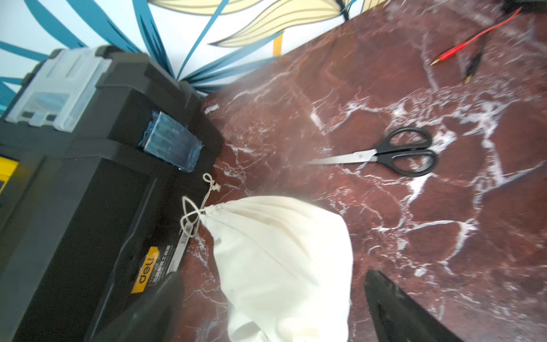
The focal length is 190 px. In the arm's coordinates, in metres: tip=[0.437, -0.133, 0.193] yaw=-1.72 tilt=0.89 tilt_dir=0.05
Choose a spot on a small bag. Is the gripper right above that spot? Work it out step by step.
Small bag: at (281, 243)
Spot straight below the gripper: (295, 268)
Offset right in the image ≈ -0.011 m
Offset up in the image ≈ 0.020 m
Image right, in the arm's axes = (cos(yaw), sin(yaw)) = (cos(-1.72), sin(-1.72)) = (-0.149, -0.989)
Image up, in the arm's axes = (-sin(yaw), cos(yaw)) = (0.989, -0.149)
Move = offset right · image right + offset up · image up = -0.011 · (-0.149, -0.989) + 0.020 · (0.989, -0.149) = (0.021, 0.008) m
Goal = tip + move = (0.437, -0.133) + (0.021, 0.008) = (0.458, -0.125) m
Distance to move = √(0.021² + 0.008²) = 0.022 m
Lined up (within 0.02 m)? 0.022 ≥ 0.02, so no
